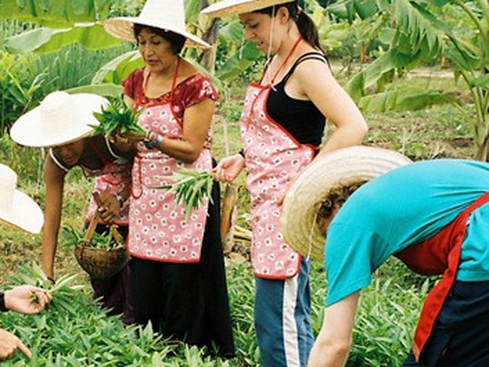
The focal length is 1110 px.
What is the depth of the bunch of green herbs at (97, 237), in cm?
487.5
